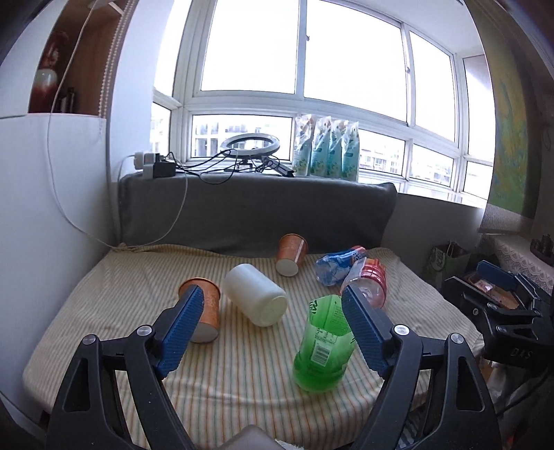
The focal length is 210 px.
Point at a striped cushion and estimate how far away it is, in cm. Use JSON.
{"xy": [235, 381], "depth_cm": 21.3}
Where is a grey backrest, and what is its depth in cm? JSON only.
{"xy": [241, 216], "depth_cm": 54.8}
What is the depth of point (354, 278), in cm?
32.5
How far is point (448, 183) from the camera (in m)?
1.44
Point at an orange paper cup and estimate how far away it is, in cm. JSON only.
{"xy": [293, 245], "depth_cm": 46.7}
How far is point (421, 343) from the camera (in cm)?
6.0
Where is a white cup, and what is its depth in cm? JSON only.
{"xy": [256, 296], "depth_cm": 29.6}
